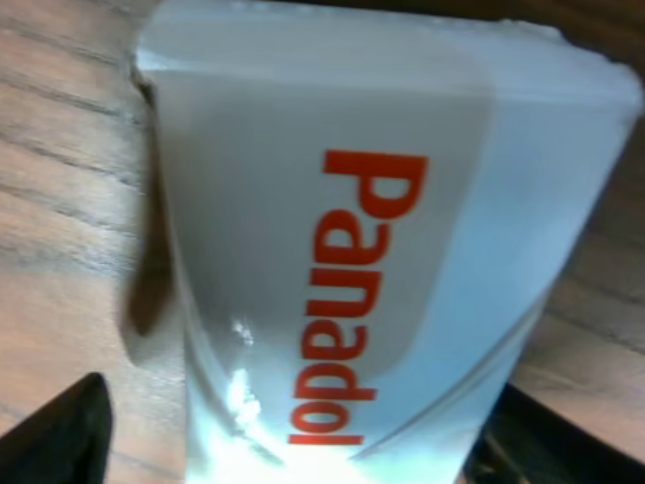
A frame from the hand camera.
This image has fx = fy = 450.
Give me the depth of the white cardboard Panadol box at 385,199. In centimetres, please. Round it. About 6 cm.
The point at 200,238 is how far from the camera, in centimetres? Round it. Its depth is about 6 cm.
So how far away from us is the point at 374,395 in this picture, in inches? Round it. 3 in or so.
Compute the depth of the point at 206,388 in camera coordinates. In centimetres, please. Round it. The point at 206,388 sits about 7 cm away.
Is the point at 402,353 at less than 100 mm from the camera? Yes
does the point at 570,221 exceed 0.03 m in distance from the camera Yes
